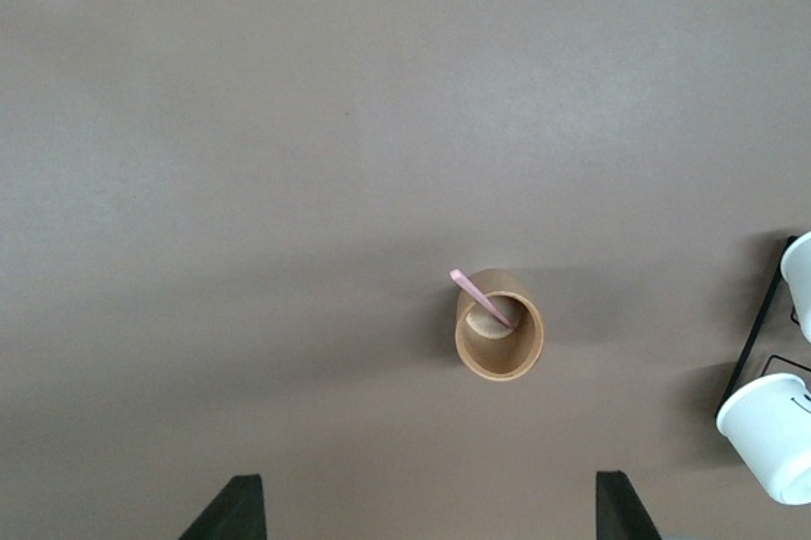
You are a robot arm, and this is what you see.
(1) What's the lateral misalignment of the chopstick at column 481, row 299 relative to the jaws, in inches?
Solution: right: 1.0in
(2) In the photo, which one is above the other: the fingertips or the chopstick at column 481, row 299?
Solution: the chopstick at column 481, row 299
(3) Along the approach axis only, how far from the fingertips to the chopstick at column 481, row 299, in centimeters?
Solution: around 33.9cm
